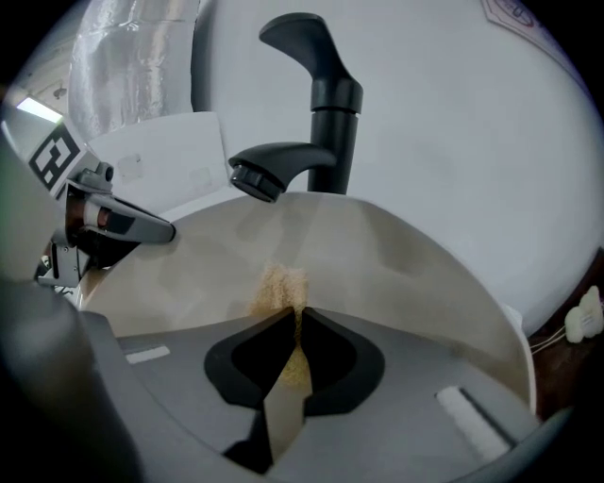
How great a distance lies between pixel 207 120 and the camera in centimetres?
27.7

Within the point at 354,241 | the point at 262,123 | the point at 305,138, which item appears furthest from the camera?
the point at 262,123

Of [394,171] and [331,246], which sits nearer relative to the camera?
[331,246]

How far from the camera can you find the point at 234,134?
30.0cm

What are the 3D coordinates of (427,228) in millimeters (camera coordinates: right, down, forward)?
(179, -15, 162)

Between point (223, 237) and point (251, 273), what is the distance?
5.7 cm

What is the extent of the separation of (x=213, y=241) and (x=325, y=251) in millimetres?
135

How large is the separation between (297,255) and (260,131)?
28.1 cm

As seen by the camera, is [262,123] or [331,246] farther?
[262,123]

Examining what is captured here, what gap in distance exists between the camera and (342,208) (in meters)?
0.11

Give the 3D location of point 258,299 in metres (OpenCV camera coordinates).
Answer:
(-0.039, 0.054, 0.121)

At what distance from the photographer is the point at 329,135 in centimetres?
9.5

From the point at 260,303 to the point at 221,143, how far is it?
0.45 metres

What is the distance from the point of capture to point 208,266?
15.8 cm

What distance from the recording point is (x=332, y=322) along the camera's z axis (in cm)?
7.9

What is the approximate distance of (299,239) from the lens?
0.485 ft

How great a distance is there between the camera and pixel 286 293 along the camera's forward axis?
11.2 centimetres

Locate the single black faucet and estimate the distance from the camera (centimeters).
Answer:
[316, 113], 9.3 centimeters
